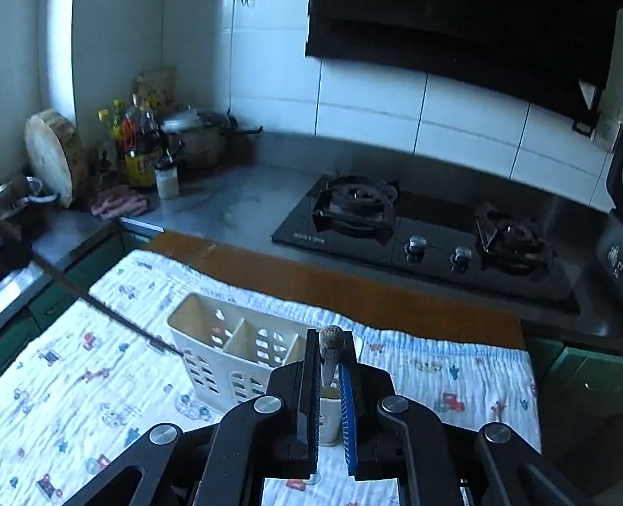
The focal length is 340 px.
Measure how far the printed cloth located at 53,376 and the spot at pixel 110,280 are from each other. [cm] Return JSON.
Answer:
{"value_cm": 23.8}
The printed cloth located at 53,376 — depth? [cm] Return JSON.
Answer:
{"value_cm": 36.8}
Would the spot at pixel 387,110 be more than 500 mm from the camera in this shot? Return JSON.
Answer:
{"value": true}
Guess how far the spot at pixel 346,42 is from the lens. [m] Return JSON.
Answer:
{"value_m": 0.817}
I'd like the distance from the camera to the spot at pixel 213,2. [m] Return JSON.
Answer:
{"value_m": 0.892}
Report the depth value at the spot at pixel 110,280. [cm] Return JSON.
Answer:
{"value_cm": 56.7}
